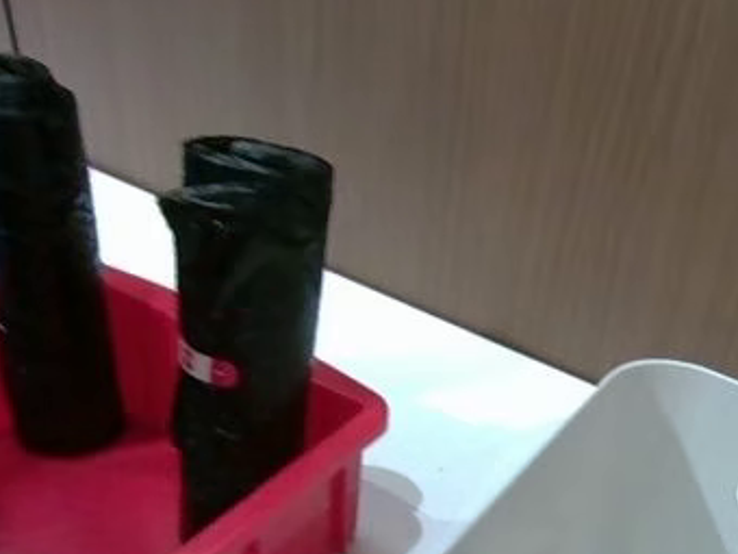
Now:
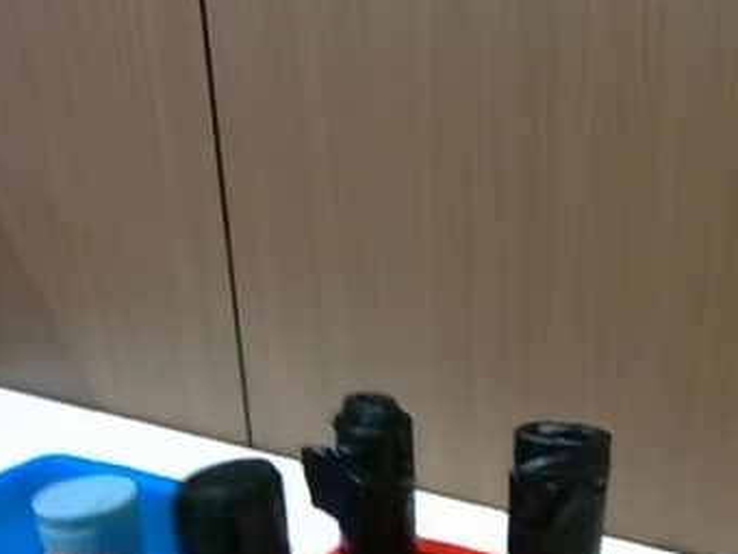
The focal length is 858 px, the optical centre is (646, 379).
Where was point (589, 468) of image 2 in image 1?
[285, 210]
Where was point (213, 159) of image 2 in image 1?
out of view
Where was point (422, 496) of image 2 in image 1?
hidden
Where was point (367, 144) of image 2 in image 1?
out of view
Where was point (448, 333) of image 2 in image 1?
[254, 26]
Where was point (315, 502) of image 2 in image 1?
out of view
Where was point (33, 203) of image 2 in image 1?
out of view
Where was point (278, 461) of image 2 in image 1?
hidden
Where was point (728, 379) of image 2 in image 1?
[586, 140]
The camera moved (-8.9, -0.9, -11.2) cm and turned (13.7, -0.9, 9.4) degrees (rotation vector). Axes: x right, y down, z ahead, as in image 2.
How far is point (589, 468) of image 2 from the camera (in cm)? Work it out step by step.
Same point in image 1: (285, 210)
Lens distortion: small
With the camera's turn undone = (285, 210) rotated by (-13.7, 0.9, -9.4) degrees = (299, 476)
Disparity in x = 299 - 589 = -290 px
Pixels from centre = 299 - 646 = -347 px
Depth = (focal length * move right - pixels from centre * move ahead) / disparity = (858 * (-8.9) - (-347) * (-11.2)) / (-290) = (-7636.2 - 3886.4) / (-290) = -11522.6 / (-290) = 39.7 cm
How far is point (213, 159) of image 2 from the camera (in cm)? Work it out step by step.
Same point in image 1: out of view, so can't triangulate
Depth: about 63.6 cm
